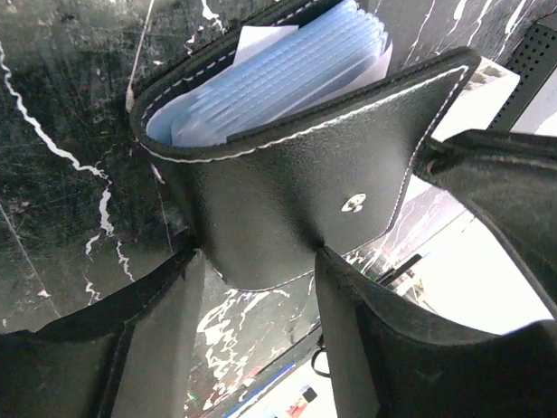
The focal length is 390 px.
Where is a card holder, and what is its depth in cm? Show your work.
Location: (282, 192)
Endpoints: (175, 201), (469, 51)
Size in pixels = √((469 − 175)² + (201 − 51)²) = 330 px
Actual size ≈ 7.8 cm
Depth = focal length × actual size ÷ size in pixels = 390 × 7.8 ÷ 330 = 9.2 cm
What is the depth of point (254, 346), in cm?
31.3
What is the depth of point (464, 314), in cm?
79.3
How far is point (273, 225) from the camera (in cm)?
11.6
